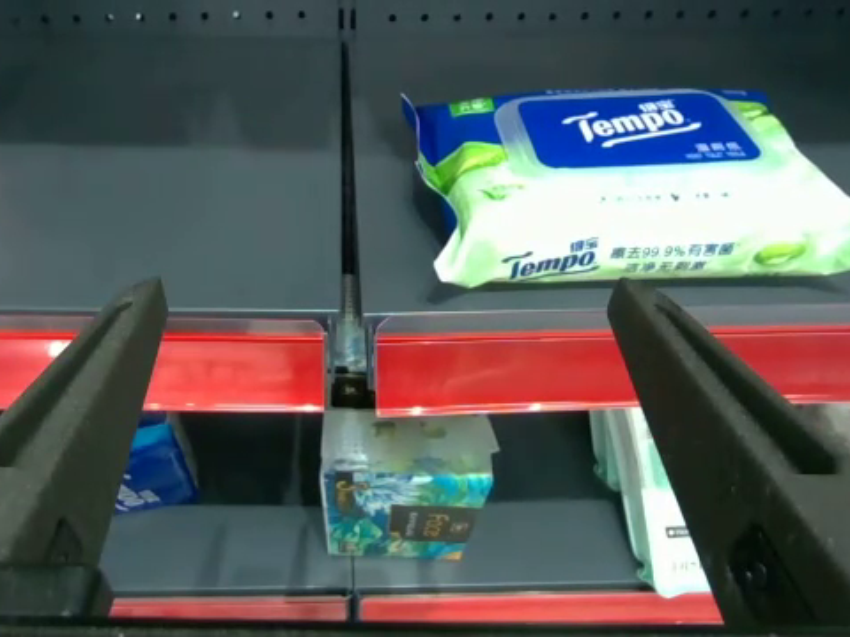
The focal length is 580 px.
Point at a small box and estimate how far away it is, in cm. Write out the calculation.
Pixel: (406, 466)
Edges: (321, 481), (489, 489)
Size in the image = √((489 - 321)² + (489 - 481)²) = 168 px
Physical size ≈ 13.8 cm
Distance = focal length · physical size / size in the image = 580 · 13.8 / 168 = 47.6 cm
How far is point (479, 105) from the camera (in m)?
0.307
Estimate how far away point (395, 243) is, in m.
0.301
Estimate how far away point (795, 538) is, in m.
0.069
